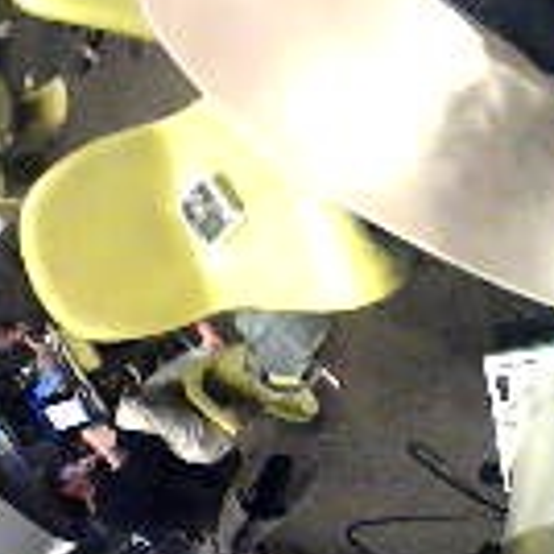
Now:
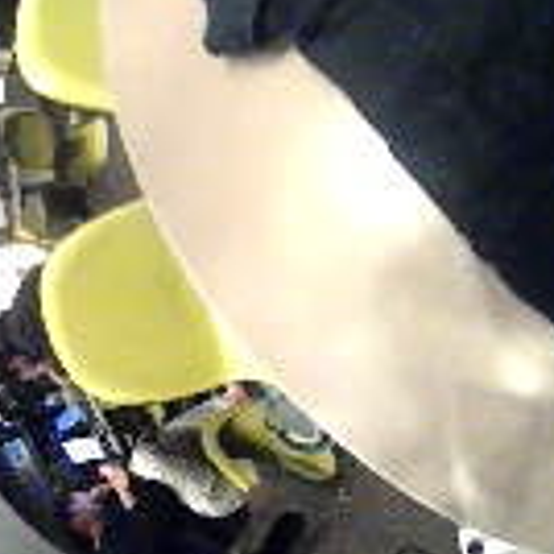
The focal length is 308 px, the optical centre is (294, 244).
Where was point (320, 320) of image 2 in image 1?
[371, 111]
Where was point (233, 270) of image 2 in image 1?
[284, 95]
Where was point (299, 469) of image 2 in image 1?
[282, 412]
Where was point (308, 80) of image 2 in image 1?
out of view
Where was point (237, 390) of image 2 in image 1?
[213, 338]
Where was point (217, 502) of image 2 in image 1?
[207, 447]
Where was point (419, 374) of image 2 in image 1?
[455, 132]
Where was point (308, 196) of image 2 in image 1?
[359, 18]
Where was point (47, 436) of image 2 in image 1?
[27, 408]
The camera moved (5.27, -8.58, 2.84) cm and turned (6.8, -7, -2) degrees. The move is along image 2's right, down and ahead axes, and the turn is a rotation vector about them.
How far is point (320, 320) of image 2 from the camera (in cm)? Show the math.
Match in image 1: (371, 111)
Lens distortion: too large to triangulate
Depth ≈ 13.2 cm
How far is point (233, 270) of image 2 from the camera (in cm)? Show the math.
Match in image 1: (284, 95)
Lens distortion: too large to triangulate
Depth ≈ 16.4 cm
